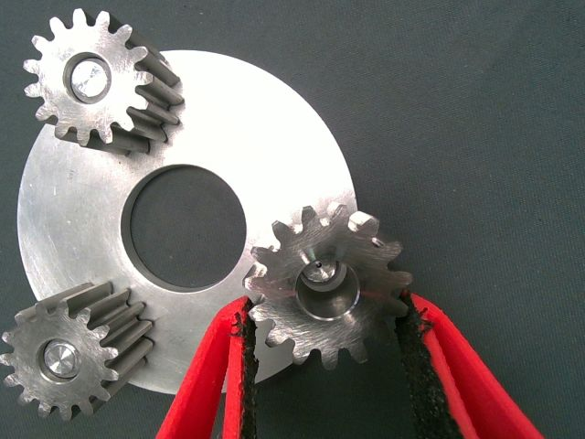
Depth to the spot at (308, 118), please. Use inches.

About 5.2 inches from the camera.

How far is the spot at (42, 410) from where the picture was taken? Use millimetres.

117 millimetres or so.

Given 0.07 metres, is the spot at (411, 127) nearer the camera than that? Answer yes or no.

no

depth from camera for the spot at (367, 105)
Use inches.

Roughly 5.4 inches from the viewpoint.

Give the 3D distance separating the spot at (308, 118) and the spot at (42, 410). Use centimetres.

I get 13.7 centimetres.

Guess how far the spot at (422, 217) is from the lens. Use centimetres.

The camera is 14.0 centimetres from the spot at (422, 217).

